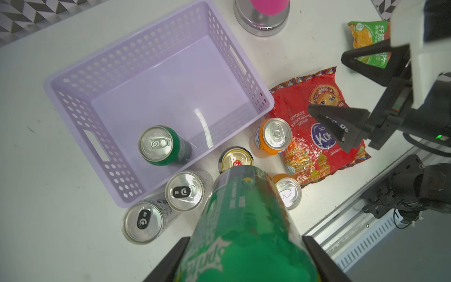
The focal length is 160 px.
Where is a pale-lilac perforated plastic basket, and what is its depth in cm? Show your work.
Position in the image: (73, 102)
Edge pixels: (81, 149), (242, 49)
Size in the image = √((242 - 81)² + (149 - 49)²) = 190 px
Physical size ≈ 34.5 cm
Depth = focal length × physical size / size in the image = 160 × 34.5 / 190 = 29.1 cm
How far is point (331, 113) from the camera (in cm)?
21.4
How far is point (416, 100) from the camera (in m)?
0.15
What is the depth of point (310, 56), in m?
0.43
